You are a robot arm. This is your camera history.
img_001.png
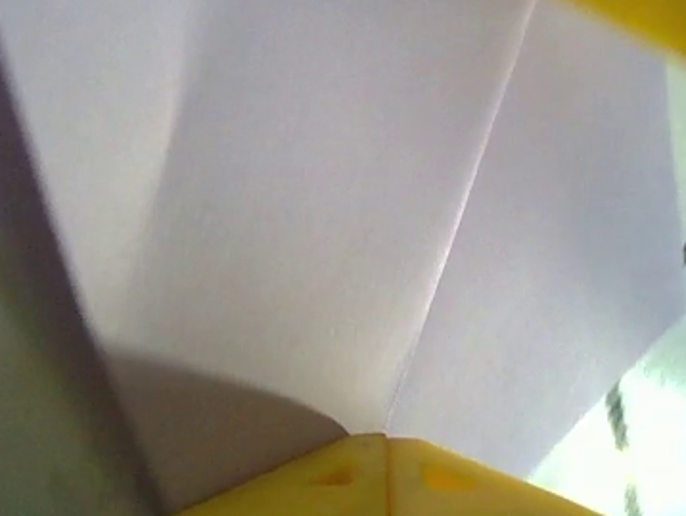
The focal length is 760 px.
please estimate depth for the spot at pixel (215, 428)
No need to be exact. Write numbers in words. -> Eight centimetres.
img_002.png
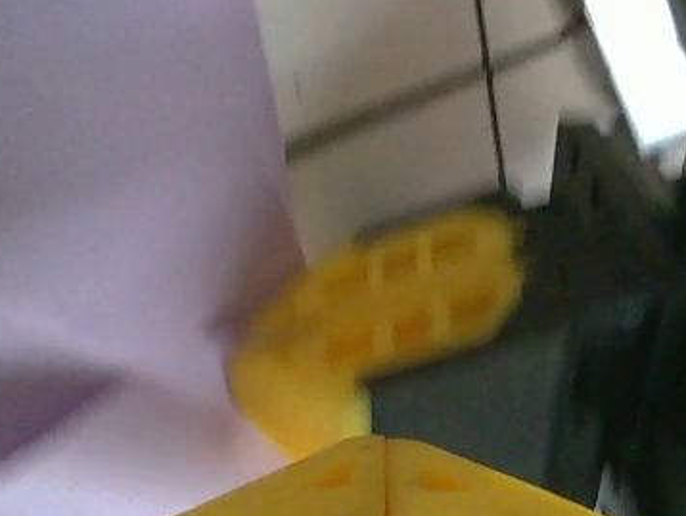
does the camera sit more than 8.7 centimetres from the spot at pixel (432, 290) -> Yes.
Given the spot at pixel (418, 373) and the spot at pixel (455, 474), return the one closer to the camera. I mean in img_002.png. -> The spot at pixel (455, 474).
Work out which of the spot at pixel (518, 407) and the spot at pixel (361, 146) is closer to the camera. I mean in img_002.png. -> The spot at pixel (518, 407).
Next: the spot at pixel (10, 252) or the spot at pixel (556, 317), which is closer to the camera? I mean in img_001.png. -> The spot at pixel (10, 252).
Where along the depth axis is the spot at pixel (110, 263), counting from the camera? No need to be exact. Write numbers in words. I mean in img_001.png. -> Seven centimetres.
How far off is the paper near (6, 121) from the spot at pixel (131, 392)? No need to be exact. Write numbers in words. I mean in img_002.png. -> Six centimetres.
